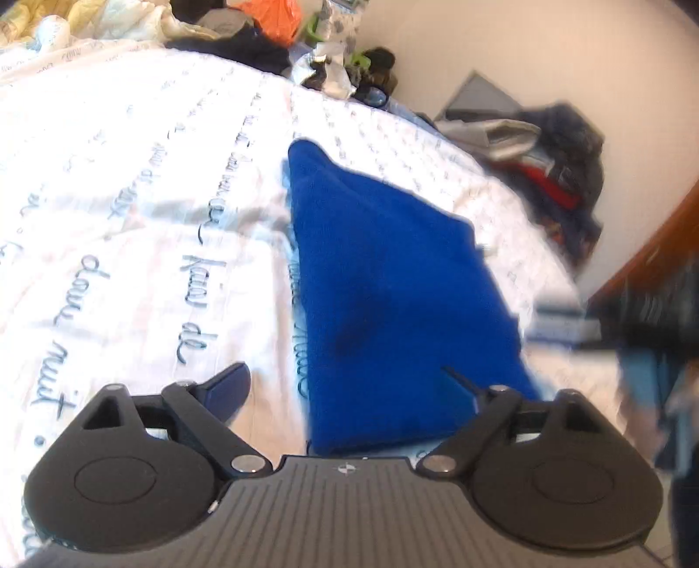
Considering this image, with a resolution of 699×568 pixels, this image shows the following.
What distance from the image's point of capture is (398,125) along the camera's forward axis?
0.714 meters

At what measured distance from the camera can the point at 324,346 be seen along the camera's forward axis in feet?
0.594

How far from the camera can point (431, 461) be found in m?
0.061

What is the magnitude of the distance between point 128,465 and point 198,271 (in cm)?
13.7

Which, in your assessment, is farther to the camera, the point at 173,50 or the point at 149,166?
the point at 173,50

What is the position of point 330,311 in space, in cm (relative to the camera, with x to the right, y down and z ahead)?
(-0.9, 1.2, 19.7)

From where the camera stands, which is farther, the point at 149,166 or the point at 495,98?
the point at 495,98

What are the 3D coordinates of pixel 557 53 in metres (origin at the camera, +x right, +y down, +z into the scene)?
(1.479, -1.666, 1.432)

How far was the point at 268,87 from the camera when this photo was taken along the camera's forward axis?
477mm

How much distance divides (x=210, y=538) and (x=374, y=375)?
14.9 cm

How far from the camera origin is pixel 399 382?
18.4 cm

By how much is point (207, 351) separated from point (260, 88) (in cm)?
48.8

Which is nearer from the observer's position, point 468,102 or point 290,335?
point 290,335

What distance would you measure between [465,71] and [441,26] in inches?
20.66

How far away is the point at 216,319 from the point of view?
16.0cm

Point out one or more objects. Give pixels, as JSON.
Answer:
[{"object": "folded royal-blue garment", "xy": [393, 297]}, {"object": "wooden door", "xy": [655, 244]}]

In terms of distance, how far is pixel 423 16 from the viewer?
201.8 centimetres

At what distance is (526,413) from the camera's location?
0.080 m
